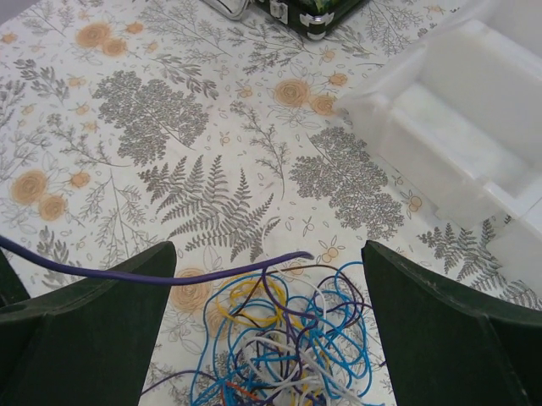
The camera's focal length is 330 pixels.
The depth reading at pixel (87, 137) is 0.37 meters.
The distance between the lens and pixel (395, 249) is 0.30 meters.
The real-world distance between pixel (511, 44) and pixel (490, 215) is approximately 0.15 meters.
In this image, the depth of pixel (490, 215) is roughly 0.25 meters.
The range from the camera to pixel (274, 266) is 0.30 meters.
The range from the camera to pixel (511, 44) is 0.28 meters.
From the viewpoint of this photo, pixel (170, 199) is 0.34 meters away.
